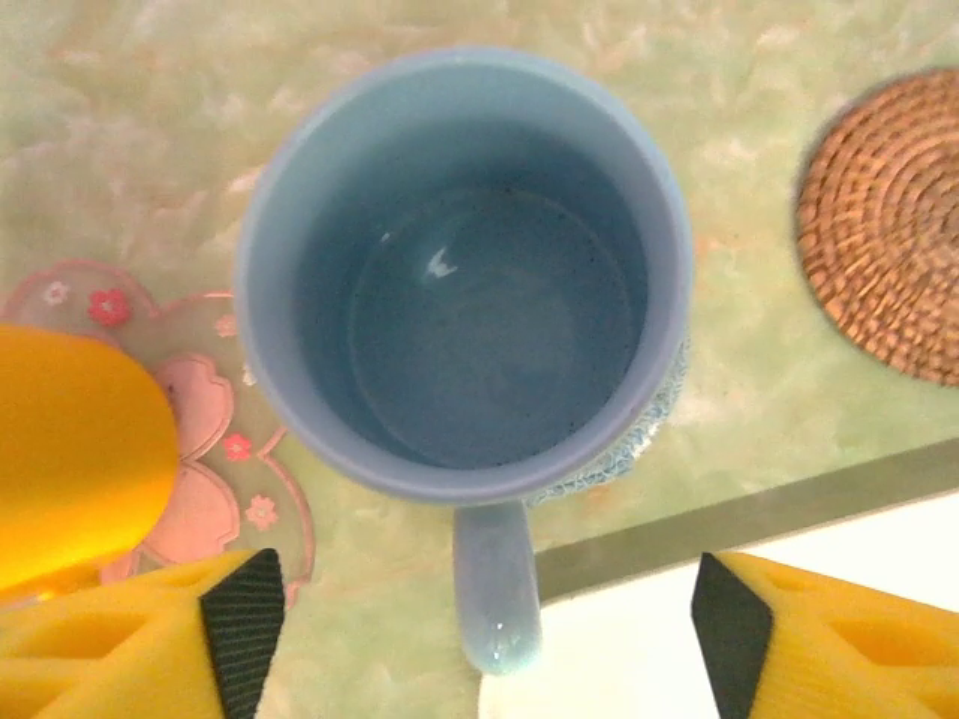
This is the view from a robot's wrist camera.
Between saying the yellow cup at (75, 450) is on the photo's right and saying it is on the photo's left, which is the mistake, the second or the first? The first.
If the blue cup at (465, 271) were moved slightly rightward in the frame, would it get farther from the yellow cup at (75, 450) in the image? Yes.
